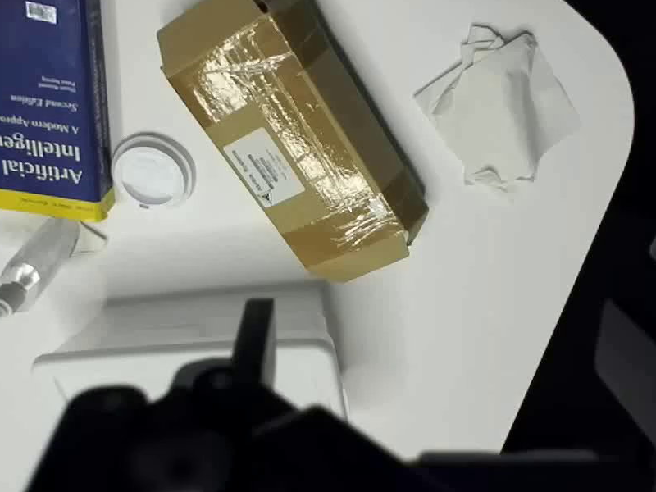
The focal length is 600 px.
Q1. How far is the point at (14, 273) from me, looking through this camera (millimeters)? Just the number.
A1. 578

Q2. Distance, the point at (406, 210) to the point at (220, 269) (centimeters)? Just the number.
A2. 24

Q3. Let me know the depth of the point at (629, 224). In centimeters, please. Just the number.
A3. 126

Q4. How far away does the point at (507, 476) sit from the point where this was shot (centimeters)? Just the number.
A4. 9

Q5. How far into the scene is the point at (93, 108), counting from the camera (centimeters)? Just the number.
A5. 59

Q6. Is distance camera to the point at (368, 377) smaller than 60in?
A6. yes

